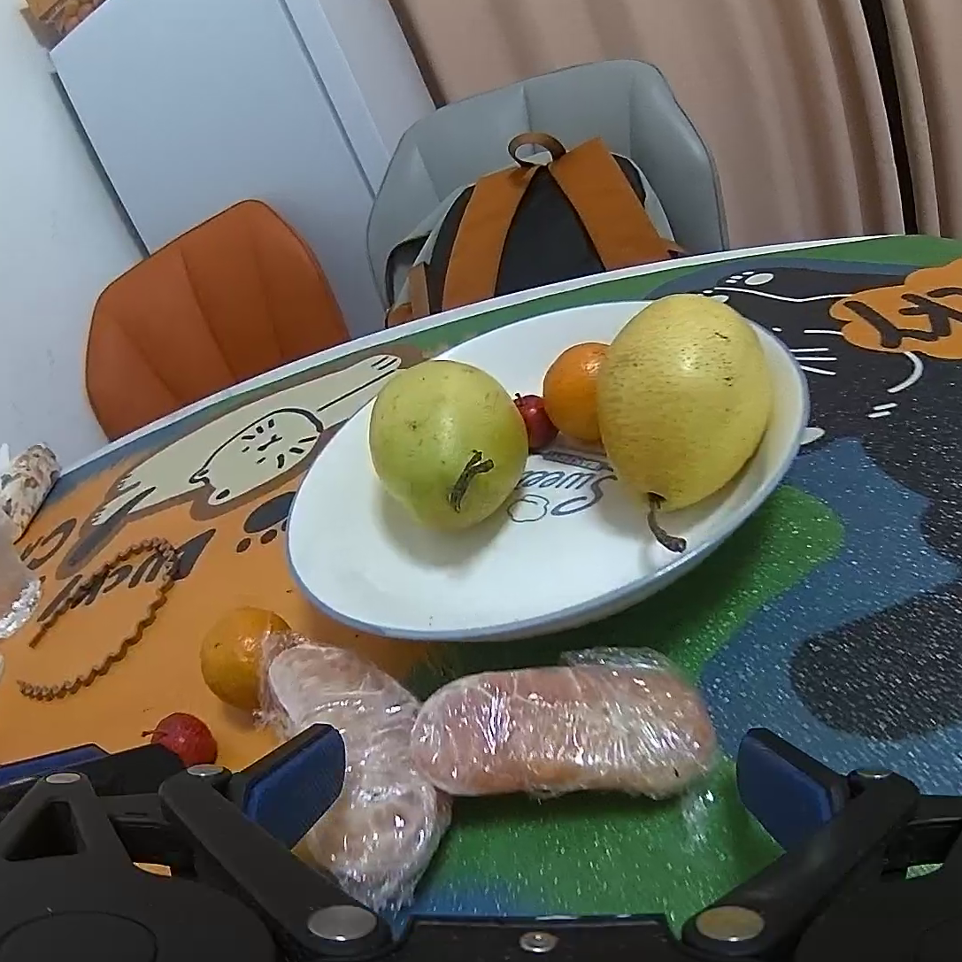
Which edge of the image, left or right, should be trimmed inward to remove the yellow-green fruit @ (447, 435) while keeping the red berry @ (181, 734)? -> Right
Suppose a light puff of air blows the round yellow fruit @ (231, 651) slightly toward the camera's right. Do the round yellow fruit @ (231, 651) and the brighter yellow speckled pear-shaped fruit @ (683, 383) end up further apart or closer together? -> Closer together
If the red berry were pushed toward the right edge of the photo, would it get horizontally farther from the brighter yellow speckled pear-shaped fruit @ (683, 383)? -> No
After rotating the photo 90 degrees counterclockwise, is the yellow-green fruit @ (447, 435) lower or higher than the round yellow fruit @ (231, 651)? -> Higher
